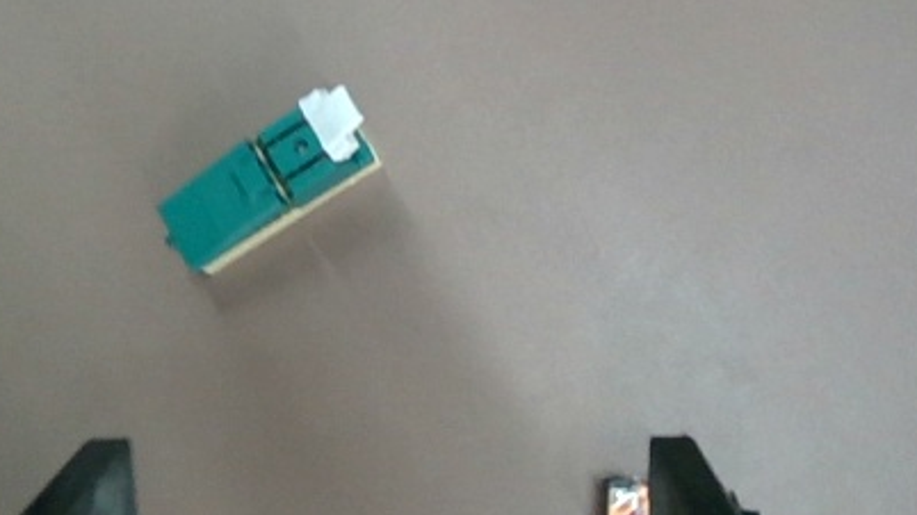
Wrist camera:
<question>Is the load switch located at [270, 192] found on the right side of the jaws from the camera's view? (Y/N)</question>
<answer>N</answer>
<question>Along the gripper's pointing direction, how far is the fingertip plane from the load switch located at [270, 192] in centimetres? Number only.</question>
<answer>32.2</answer>
